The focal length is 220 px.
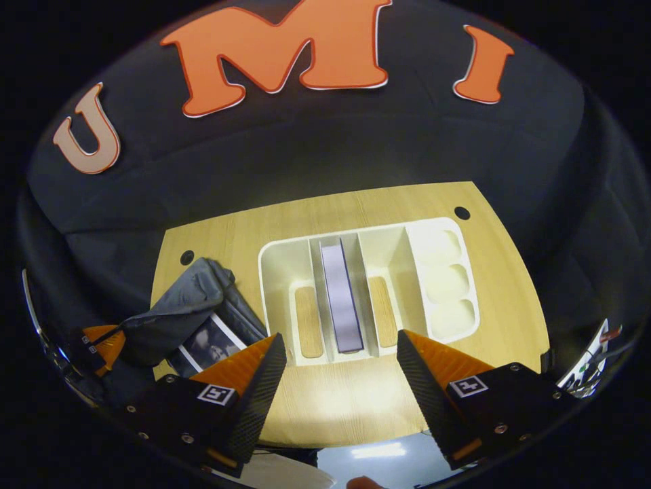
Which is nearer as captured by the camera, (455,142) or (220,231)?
(455,142)

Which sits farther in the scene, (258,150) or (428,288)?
(258,150)

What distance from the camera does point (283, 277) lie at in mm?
431

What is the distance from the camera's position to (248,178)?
18.51 inches

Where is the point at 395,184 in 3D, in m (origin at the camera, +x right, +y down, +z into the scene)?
(0.207, -0.206, 0.607)

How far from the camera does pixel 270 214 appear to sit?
61.4cm

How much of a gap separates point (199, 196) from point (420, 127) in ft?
1.82

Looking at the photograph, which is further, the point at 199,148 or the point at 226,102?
the point at 199,148

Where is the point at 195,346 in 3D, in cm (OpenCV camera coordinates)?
(-30.4, 26.2, 38.4)

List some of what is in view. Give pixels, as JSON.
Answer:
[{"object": "cream bookshelf", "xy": [371, 293]}]

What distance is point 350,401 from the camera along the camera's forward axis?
32.7 centimetres

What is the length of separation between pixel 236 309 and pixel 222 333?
7.2 centimetres

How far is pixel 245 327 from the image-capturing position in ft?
1.36

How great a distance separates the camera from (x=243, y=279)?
0.51 metres

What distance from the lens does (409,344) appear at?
0.384 ft

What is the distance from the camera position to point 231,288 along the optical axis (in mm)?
478

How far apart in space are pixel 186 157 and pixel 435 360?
20.41 inches

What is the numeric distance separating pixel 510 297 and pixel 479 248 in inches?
7.04
